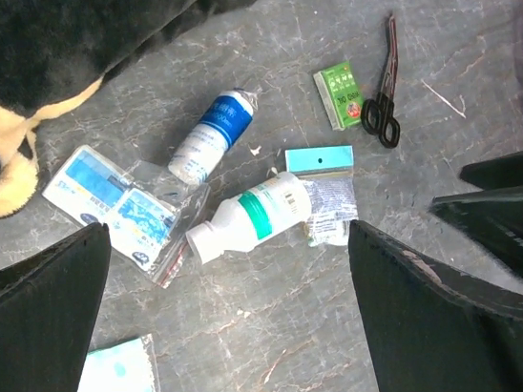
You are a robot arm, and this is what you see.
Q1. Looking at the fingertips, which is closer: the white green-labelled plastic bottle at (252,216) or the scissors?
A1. The white green-labelled plastic bottle

